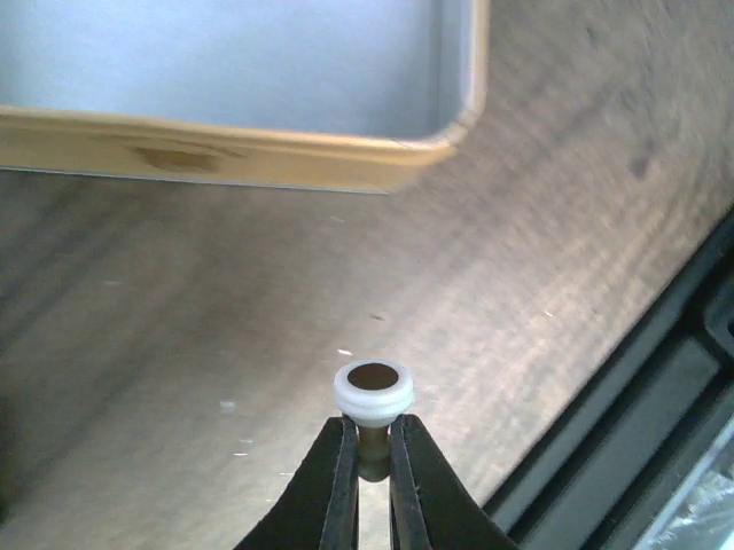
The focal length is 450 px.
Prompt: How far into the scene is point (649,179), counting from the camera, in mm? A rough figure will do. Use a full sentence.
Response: From the lens, point (649,179) is about 195 mm away.

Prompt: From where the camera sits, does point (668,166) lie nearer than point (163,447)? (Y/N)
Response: N.

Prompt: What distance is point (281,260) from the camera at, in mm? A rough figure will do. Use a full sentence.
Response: From where the picture was taken, point (281,260) is about 173 mm away.

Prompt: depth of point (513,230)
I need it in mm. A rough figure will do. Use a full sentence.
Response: The depth of point (513,230) is 186 mm.

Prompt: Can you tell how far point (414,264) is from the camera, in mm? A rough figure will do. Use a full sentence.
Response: Seen from the camera, point (414,264) lies at a depth of 180 mm.

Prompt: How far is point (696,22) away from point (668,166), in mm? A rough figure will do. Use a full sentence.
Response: The distance separating point (696,22) and point (668,166) is roughly 67 mm.

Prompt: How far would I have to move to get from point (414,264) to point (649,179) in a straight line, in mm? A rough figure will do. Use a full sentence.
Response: Going straight from point (414,264) to point (649,179) covers 112 mm.

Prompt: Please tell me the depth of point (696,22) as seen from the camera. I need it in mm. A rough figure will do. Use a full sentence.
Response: Seen from the camera, point (696,22) lies at a depth of 199 mm.

